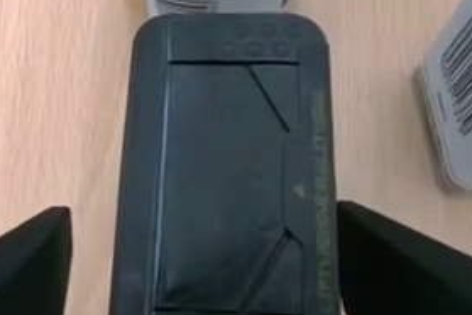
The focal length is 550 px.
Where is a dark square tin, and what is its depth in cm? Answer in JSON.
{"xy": [230, 205], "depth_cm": 7.5}
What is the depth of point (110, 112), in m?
0.17
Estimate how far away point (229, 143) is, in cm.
7.8
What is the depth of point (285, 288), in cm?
7.1
